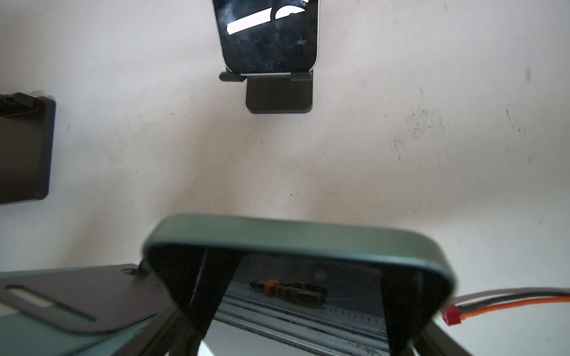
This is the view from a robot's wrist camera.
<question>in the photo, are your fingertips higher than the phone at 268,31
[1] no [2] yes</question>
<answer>[1] no</answer>
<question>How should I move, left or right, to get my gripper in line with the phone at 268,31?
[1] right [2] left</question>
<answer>[2] left</answer>
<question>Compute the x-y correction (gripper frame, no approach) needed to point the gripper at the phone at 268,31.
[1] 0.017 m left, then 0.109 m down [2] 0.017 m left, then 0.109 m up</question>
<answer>[2] 0.017 m left, then 0.109 m up</answer>
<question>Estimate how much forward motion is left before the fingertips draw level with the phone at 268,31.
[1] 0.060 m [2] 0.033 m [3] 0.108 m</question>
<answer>[3] 0.108 m</answer>
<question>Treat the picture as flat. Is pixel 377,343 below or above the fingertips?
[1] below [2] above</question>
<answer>[1] below</answer>
